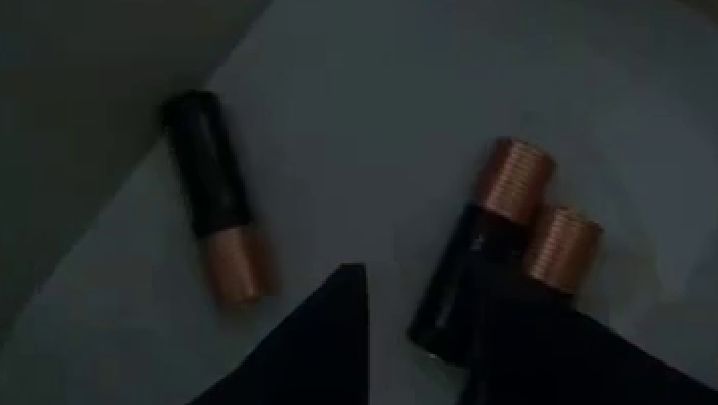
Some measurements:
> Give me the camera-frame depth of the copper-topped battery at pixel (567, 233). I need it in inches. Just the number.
5
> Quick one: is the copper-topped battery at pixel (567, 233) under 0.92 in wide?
yes
